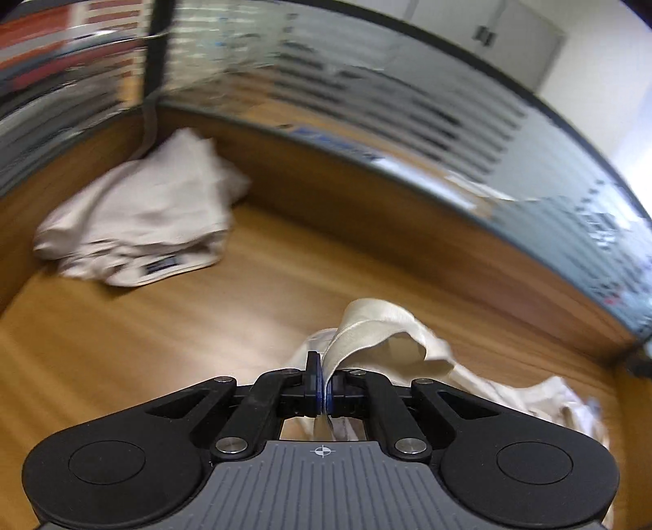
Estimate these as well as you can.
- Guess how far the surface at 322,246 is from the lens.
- 480 mm.
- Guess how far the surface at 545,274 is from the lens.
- 432 mm.
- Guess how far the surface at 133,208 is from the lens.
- 364 mm.
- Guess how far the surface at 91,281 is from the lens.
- 308 mm.
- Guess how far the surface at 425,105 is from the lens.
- 336 mm.
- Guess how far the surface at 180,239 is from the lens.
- 374 mm.
